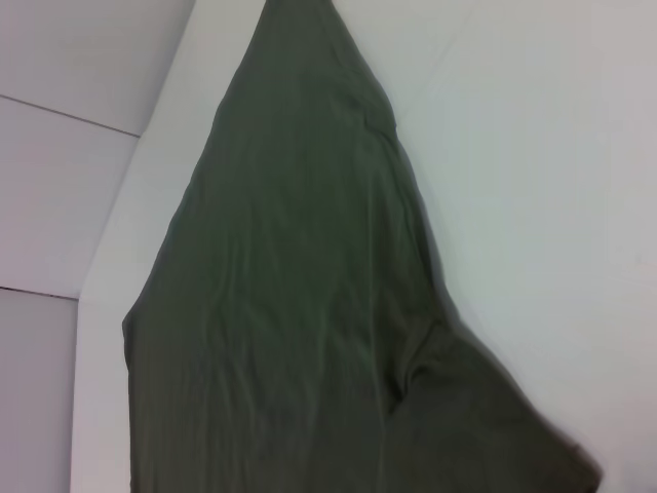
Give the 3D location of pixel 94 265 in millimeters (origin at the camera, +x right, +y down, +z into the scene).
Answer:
(-447, 32, 1168)

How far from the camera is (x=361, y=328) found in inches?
13.71

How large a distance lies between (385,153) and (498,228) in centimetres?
10.0

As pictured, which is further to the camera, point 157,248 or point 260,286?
point 157,248

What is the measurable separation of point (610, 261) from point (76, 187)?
100.3cm

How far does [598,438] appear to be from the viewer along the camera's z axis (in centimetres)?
21.9

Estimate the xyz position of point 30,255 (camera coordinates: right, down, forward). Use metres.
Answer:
(-0.553, 0.013, 1.139)

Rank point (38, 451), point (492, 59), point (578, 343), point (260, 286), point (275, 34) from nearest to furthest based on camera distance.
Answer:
point (578, 343)
point (492, 59)
point (260, 286)
point (275, 34)
point (38, 451)

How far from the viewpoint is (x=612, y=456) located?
0.700 feet

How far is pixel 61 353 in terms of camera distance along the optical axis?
3.780 feet

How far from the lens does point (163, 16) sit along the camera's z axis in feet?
2.94

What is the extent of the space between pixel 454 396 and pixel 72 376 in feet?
3.37

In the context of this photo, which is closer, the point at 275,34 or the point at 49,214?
the point at 275,34

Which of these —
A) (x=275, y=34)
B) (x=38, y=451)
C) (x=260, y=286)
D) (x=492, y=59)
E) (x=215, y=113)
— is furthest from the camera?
(x=38, y=451)

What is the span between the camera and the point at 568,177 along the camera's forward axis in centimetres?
25.3

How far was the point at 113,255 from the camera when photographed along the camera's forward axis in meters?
1.03

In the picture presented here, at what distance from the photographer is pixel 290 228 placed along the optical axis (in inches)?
18.09

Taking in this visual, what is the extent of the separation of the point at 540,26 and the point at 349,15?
0.20m

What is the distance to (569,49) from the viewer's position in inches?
10.49

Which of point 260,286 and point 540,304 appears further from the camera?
point 260,286

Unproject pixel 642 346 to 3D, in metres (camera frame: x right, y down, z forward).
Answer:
(0.103, 0.033, 0.211)

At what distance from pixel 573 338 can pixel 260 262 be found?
29.9 cm

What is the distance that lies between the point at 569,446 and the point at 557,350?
0.115ft
